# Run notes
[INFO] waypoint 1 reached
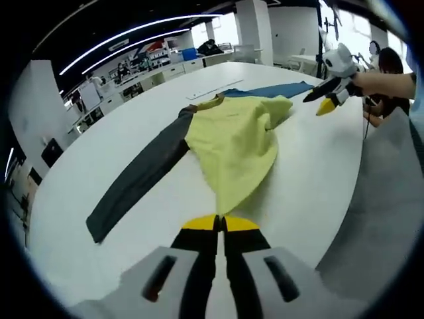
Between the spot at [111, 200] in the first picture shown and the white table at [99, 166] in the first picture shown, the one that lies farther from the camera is the white table at [99, 166] in the first picture shown.
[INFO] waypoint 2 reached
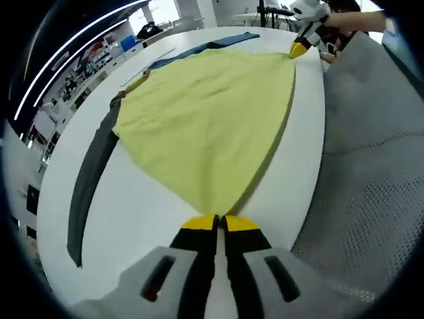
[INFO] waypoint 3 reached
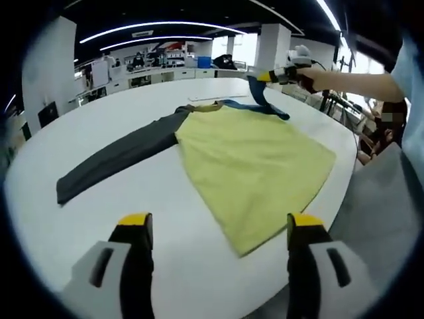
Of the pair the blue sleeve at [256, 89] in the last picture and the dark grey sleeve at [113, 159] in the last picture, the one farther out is the blue sleeve.
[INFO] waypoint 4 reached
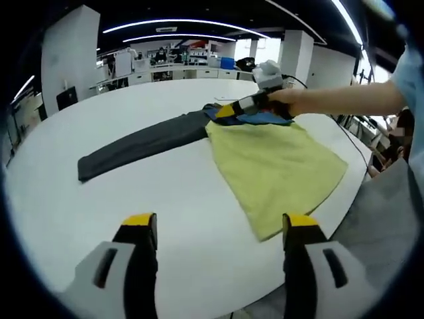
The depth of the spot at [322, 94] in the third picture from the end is 6.9 inches.
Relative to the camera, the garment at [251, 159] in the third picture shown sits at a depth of 9.9 inches.
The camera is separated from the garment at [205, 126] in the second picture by 6.9 inches.
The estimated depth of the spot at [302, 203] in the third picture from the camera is 7.1 inches.
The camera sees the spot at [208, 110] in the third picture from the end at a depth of 7.4 inches.
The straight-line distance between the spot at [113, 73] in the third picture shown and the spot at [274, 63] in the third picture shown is 157.7 inches.
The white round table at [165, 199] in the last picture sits 7.1 inches from the camera.
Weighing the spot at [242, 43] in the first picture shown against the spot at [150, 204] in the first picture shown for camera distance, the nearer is the spot at [150, 204] in the first picture shown.
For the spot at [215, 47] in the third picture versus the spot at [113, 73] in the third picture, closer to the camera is the spot at [113, 73] in the third picture.
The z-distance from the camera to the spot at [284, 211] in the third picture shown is 6.7 inches.
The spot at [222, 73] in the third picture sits 100.2 inches from the camera.
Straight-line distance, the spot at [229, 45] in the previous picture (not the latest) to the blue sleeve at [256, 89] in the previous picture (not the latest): 243.6 inches.
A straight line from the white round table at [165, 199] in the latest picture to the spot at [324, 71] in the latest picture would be 215.5 inches long.
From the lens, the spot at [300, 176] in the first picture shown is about 8.1 inches away.
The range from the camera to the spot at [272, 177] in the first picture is 8.4 inches.
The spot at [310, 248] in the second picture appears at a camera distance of 3.5 inches.
